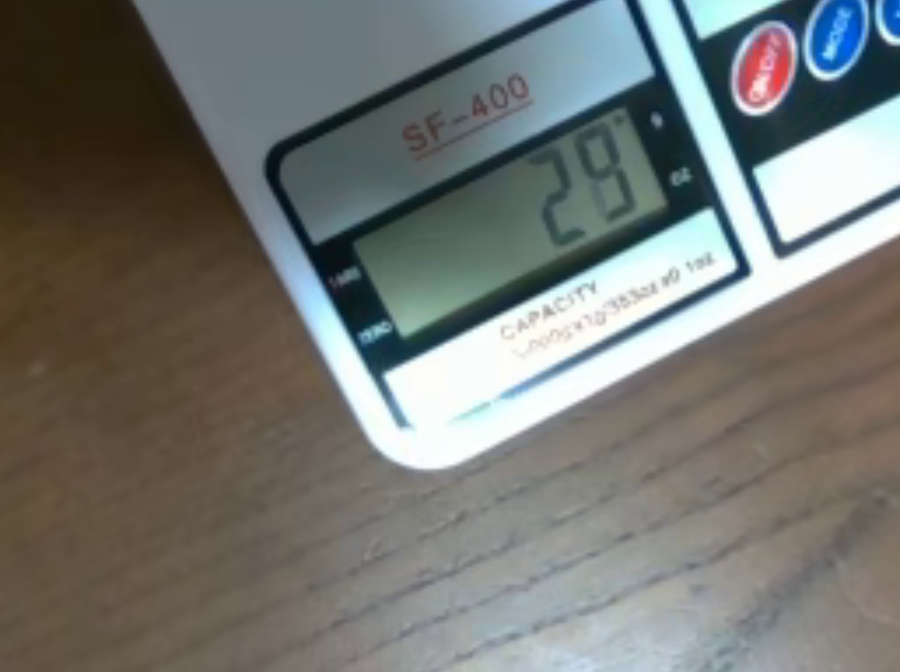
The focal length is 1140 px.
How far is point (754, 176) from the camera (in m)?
0.198
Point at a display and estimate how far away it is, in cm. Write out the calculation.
Location: (534, 215)
Opposite edges: (378, 295), (645, 156)
Apparent size = √((645 - 378)² + (295 - 156)²) = 301 px
Physical size ≈ 5.1 cm
Distance = focal length · physical size / apparent size = 1140 · 5.1 / 301 = 19.3 cm
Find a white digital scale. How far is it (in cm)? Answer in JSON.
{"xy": [586, 96], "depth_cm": 18.9}
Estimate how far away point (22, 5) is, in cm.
19.4
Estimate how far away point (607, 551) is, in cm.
22.0
